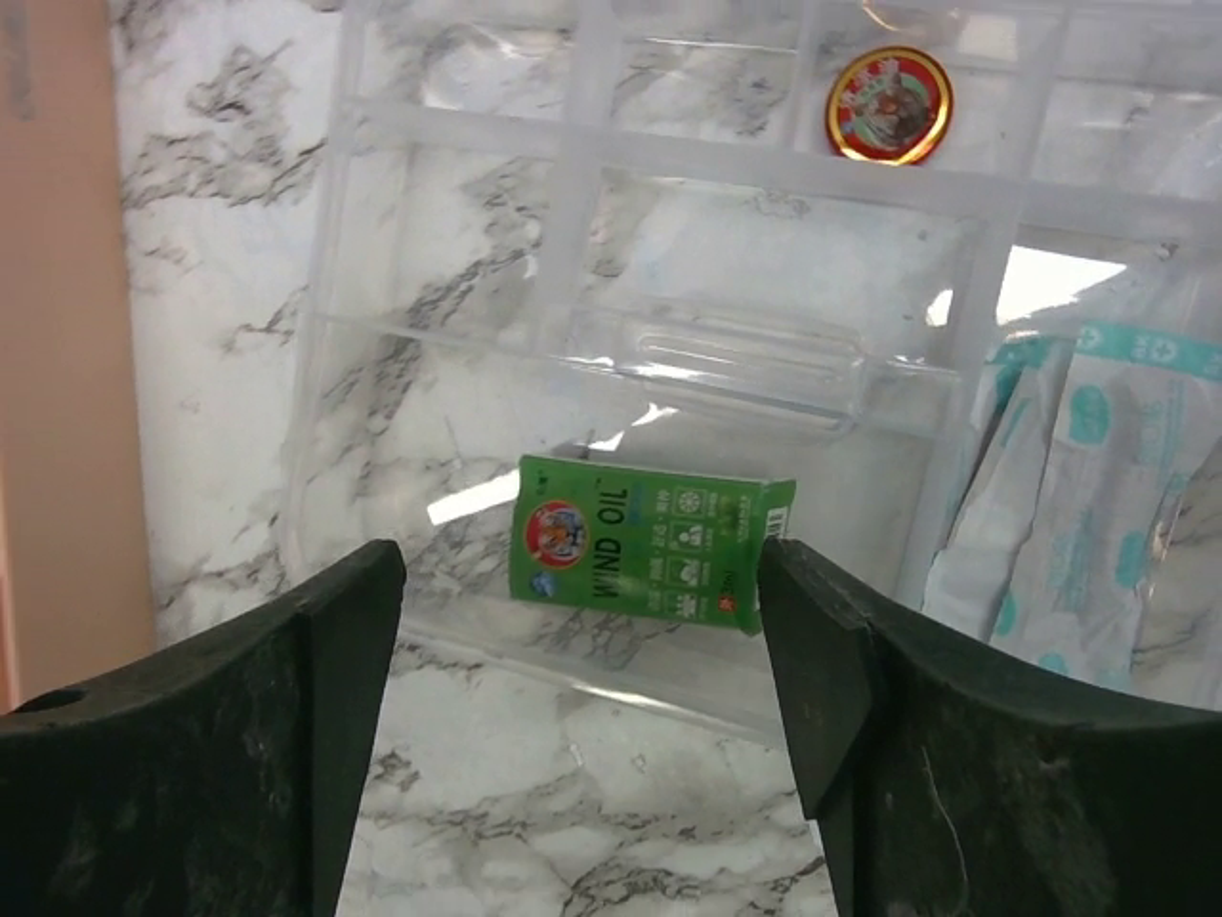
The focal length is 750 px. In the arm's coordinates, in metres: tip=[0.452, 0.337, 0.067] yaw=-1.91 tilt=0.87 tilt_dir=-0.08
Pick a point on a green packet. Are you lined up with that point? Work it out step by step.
Green packet: pixel (608, 535)
Where the gripper would land, going straight down: (605, 541)
Gap right in the picture ~ 0.001 m
Gap up in the picture ~ 0.001 m
Picture right, in the arm's axes = (cos(yaw), sin(yaw)) = (cos(-1.91), sin(-1.91)) = (-0.333, -0.943)
Picture up, in the arm's axes = (-sin(yaw), cos(yaw)) = (0.943, -0.333)
Move = gap right * picture right + gap up * picture up = 0.001 * (-0.333, -0.943) + 0.001 * (0.943, -0.333) = (0.001, -0.001) m
New position = tip + move = (0.452, 0.337) + (0.001, -0.001) = (0.453, 0.336) m
Length of the move = sqrt(0.001**2 + (-0.001)**2) = 0.001 m
Lined up (within 0.02 m)? 0.001 < 0.02, so yes
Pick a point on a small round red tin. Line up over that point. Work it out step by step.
Small round red tin: pixel (892, 96)
Where the gripper would land, going straight down: (605, 541)
Gap right in the picture ~ 0.059 m
Gap up in the picture ~ 0.093 m
Picture right, in the arm's axes = (cos(yaw), sin(yaw)) = (cos(-1.91), sin(-1.91)) = (-0.333, -0.943)
Picture up, in the arm's axes = (-sin(yaw), cos(yaw)) = (0.943, -0.333)
Move = gap right * picture right + gap up * picture up = 0.059 * (-0.333, -0.943) + 0.093 * (0.943, -0.333) = (0.068, -0.087) m
New position = tip + move = (0.452, 0.337) + (0.068, -0.087) = (0.520, 0.250) m
Length of the move = sqrt(0.068**2 + (-0.087)**2) = 0.110 m
Lined up already (within 0.02 m)? 0.110 >= 0.02, so no
